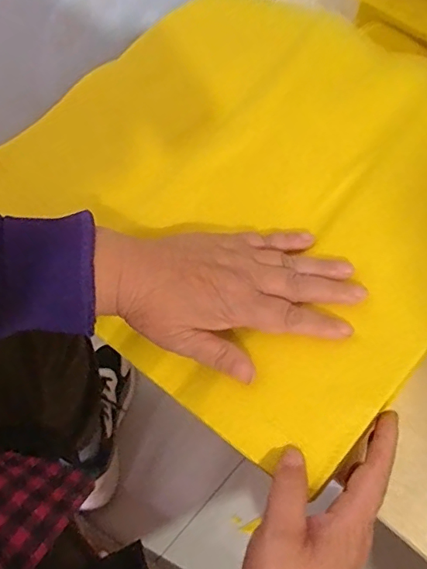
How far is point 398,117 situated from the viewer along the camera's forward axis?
15.05 inches

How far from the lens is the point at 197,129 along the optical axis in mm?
412

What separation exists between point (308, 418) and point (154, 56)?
1.091 ft

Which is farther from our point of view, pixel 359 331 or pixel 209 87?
pixel 209 87

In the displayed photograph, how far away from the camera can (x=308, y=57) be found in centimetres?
42.2

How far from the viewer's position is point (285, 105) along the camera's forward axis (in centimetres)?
41.0

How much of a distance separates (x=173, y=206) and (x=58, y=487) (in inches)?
8.48

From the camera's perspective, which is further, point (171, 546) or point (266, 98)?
point (171, 546)

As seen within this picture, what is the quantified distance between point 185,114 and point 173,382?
217 mm

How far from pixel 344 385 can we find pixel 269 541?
10.4 cm

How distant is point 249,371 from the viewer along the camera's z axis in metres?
0.30

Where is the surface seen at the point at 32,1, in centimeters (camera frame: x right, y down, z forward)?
(-24.8, -39.1, 76.9)

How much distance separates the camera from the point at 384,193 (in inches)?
14.22

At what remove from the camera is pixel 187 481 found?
0.74 m

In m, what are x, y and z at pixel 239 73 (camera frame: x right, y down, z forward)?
(0.024, -0.168, 0.427)

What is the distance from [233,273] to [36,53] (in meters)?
0.65

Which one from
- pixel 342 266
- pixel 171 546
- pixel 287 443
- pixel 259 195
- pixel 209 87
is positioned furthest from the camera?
pixel 171 546

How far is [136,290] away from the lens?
31.6cm

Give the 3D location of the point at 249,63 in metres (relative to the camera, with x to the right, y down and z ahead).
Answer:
(0.033, -0.177, 0.429)

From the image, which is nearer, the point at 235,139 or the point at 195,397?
the point at 195,397

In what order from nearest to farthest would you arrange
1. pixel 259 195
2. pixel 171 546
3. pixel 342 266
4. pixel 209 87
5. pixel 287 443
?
pixel 287 443 < pixel 342 266 < pixel 259 195 < pixel 209 87 < pixel 171 546

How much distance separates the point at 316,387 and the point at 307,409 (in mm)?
15

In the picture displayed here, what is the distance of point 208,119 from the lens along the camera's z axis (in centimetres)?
41.4
